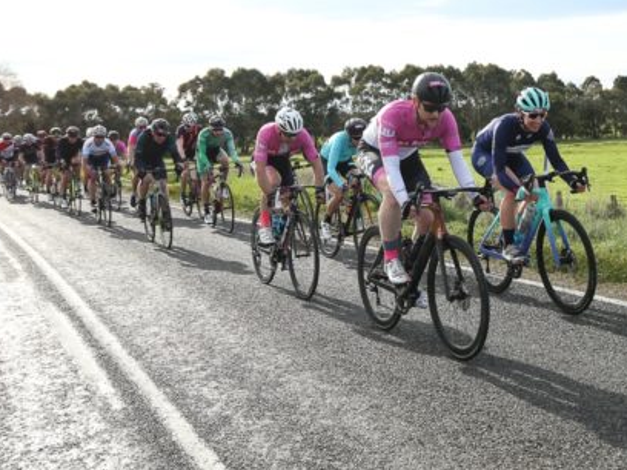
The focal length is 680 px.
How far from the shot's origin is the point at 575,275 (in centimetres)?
665

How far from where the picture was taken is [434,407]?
4.34 meters

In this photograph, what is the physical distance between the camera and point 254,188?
1047 inches

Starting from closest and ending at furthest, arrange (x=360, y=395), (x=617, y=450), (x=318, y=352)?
(x=617, y=450)
(x=360, y=395)
(x=318, y=352)

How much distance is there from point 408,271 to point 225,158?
8.20 m

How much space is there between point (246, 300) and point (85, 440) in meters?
3.68

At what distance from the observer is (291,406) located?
4.43m

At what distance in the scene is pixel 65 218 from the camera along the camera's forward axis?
16.8m

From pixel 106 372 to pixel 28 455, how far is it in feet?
4.56

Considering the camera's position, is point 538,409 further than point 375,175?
No

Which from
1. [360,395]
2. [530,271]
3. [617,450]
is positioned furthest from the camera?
[530,271]

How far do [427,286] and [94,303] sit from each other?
152 inches

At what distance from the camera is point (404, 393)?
459 cm

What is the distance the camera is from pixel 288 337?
19.8ft

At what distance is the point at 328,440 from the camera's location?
12.8 feet

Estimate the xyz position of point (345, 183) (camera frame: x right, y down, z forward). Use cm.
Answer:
(46, -76, 1012)

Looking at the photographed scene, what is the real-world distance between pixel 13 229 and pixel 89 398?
36.2ft

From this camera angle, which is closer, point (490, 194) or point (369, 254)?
point (490, 194)

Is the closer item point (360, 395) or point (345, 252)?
point (360, 395)

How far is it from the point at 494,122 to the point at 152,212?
22.5 feet

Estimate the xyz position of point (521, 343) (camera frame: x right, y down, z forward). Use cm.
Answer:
(168, 88, 564)

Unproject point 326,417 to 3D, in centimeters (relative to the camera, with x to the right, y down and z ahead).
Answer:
(8, 112, 424)

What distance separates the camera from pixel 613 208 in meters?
18.4
